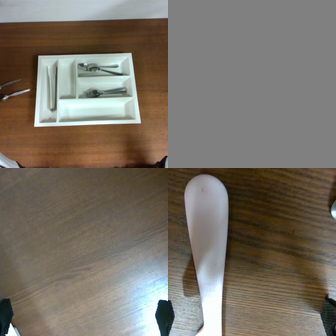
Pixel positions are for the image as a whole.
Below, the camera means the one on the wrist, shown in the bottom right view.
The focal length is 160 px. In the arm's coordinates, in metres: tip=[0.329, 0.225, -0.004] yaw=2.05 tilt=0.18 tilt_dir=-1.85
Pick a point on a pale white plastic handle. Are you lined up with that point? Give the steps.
Pale white plastic handle: at (207, 247)
Spot straight below the gripper: (249, 299)
Error right in the picture ≈ -0.022 m
Error up in the picture ≈ 0.037 m
Picture right, in the arm's axes = (cos(yaw), sin(yaw)) = (cos(2.05), sin(2.05)) = (-0.461, 0.887)
Picture up, in the arm's axes = (-sin(yaw), cos(yaw)) = (-0.887, -0.461)
Move = error right · picture right + error up · picture up = -0.022 · (-0.461, 0.887) + 0.037 · (-0.887, -0.461) = (-0.023, -0.037) m
New position = tip + move = (0.329, 0.225) + (-0.023, -0.037) = (0.306, 0.188) m
Length of the move = √((-0.023)² + (-0.037)²) = 0.044 m
Lined up (within 0.02 m)? 0.044 ≥ 0.02, so no
